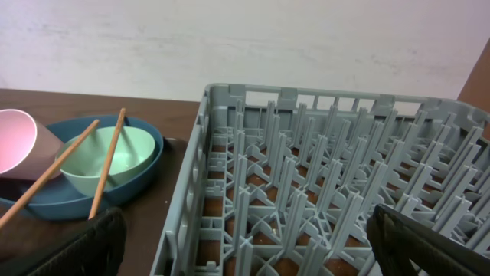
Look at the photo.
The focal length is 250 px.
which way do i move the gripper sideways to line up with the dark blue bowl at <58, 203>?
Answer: left
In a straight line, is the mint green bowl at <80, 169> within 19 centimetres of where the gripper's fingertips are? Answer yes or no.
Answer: no
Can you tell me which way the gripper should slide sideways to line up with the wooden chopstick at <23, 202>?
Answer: left
